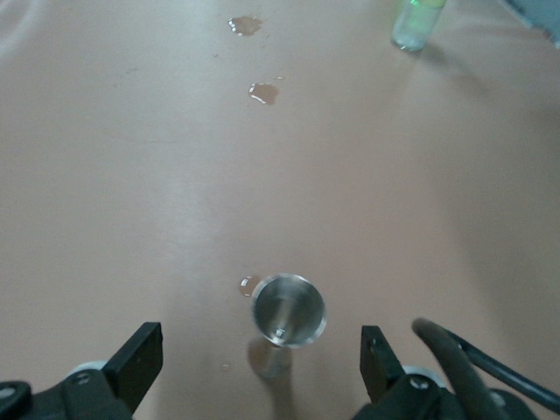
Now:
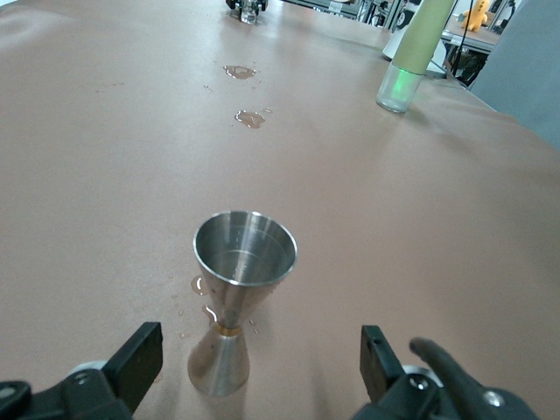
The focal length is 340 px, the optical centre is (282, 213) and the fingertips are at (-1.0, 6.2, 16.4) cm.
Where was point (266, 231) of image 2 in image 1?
[301, 286]
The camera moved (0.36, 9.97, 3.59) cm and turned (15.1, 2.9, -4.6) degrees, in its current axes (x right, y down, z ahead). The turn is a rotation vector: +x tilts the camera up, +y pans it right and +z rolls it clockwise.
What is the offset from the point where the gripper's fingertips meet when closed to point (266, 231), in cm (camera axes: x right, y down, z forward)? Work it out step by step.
In image 1: (301, 286)
Lens distortion: small
With the camera's turn undone = (301, 286) rotated by (-15.1, -2.9, 4.6) degrees = (274, 388)
Parallax in y = 388 - 231 = 157 px
Pixels from centre = 388 - 213 = 175 px
Depth = (focal length * move down - pixels from centre * move ahead) / parallax = (340 * 9.97 - 175 * 3.59) / 157 = (3389.8 - 628.25) / 157 = 2761.55 / 157 = 17.6 cm
Right of the camera = (x - centre x) * depth / focal length = (266 - 282) * 17.6 / 340 = -0.8 cm
Down from the camera = (y - centre y) * depth / focal length = (231 - 213) * 17.6 / 340 = 0.9 cm
Offset = (right, down, depth) - fingertips = (-0.8, 0.9, 17.6) - (-1.0, 6.2, 16.4) = (0.2, -5.3, 1.2) cm
Between the fingers? no
